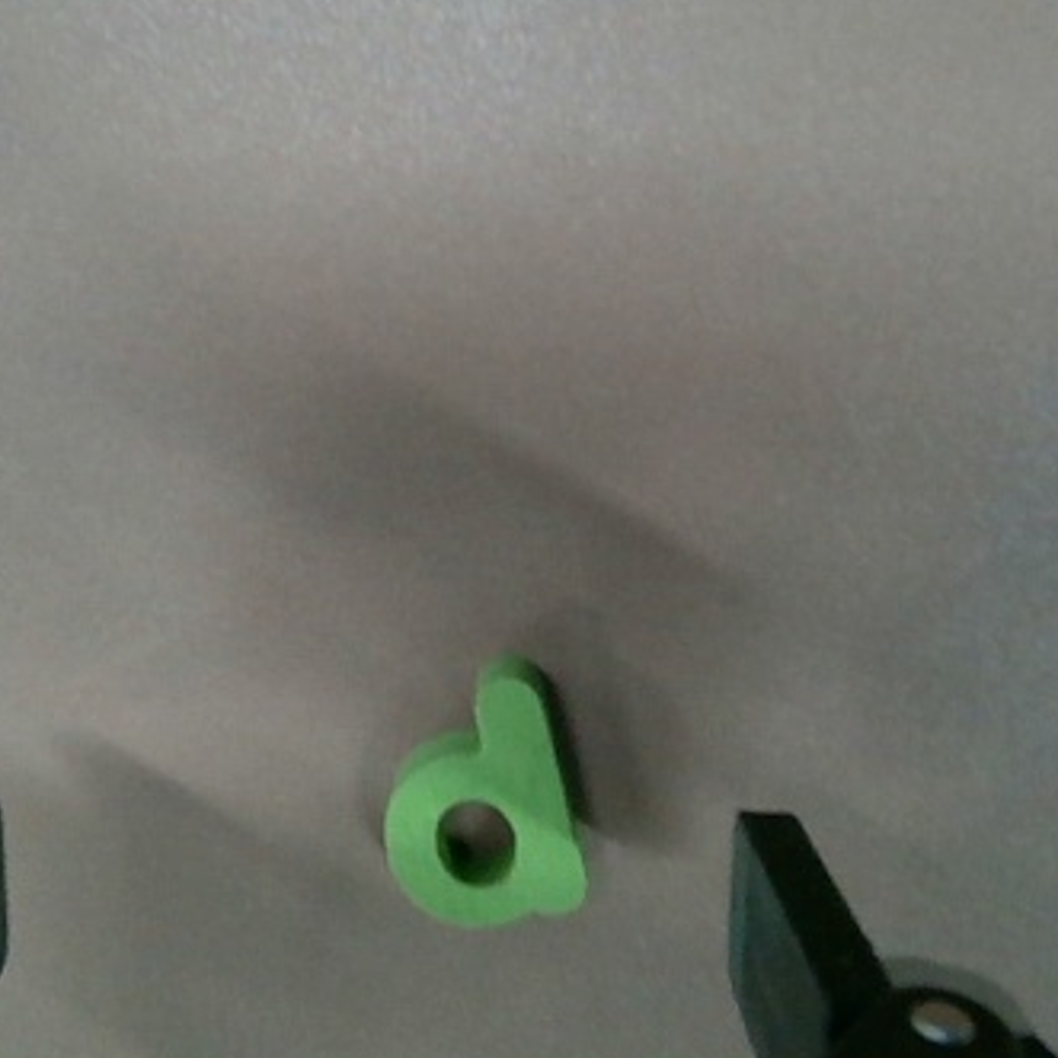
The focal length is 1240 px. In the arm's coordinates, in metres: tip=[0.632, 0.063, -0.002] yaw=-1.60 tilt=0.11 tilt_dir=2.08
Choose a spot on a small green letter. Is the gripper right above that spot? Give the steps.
Small green letter: pixel (506, 768)
Going straight down, the gripper lands at: (372, 860)
Offset right in the picture ~ 0.018 m
Offset up in the picture ~ 0.018 m
Picture right, in the arm's axes = (cos(yaw), sin(yaw)) = (cos(-1.60), sin(-1.60)) = (-0.029, -1.000)
Picture up, in the arm's axes = (-sin(yaw), cos(yaw)) = (1.000, -0.029)
Move = offset right * picture right + offset up * picture up = 0.018 * (-0.029, -1.000) + 0.018 * (1.000, -0.029) = (0.017, -0.019) m
Target = tip + move = (0.632, 0.063) + (0.017, -0.019) = (0.649, 0.044) m
Distance to move = sqrt(0.017**2 + (-0.019)**2) = 0.025 m
Lined up (within 0.02 m)? 0.025 >= 0.02, so no
